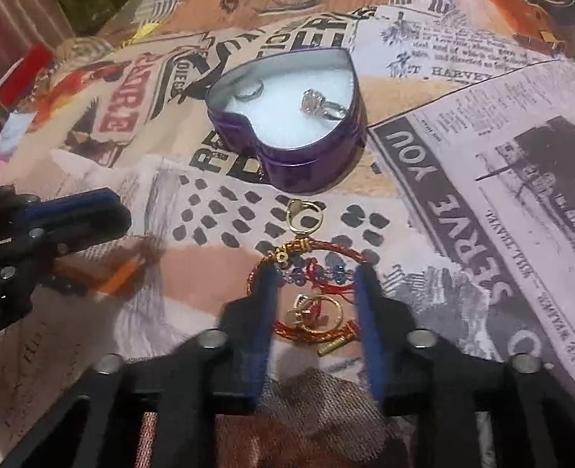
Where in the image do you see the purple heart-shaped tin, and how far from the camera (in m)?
[289,133], 0.185 m

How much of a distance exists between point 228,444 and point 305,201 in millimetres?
128

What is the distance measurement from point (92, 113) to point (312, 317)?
11.69 inches

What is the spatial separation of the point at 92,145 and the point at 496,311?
32.5 cm

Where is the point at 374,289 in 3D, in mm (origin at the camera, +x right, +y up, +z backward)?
(27, -18, -105)

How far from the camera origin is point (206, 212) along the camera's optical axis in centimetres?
19.4

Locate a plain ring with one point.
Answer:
(249, 94)

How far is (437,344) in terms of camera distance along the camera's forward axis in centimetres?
7.6

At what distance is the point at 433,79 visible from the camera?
213mm

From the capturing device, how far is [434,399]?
60 millimetres

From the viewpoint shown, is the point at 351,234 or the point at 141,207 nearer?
the point at 351,234

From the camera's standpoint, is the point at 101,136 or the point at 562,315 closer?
the point at 562,315

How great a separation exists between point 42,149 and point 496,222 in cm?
39.6

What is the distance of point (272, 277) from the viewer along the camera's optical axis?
11.5cm

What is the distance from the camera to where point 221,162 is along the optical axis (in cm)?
21.7

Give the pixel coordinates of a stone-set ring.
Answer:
(320, 105)

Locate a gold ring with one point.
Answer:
[303,214]

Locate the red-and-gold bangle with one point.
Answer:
[317,326]

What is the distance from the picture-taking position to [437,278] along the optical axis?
0.146m

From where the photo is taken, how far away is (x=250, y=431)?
0.379 feet

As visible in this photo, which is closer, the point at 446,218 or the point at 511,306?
the point at 511,306

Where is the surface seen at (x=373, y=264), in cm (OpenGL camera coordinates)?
(4.0, -1.5, -15.9)
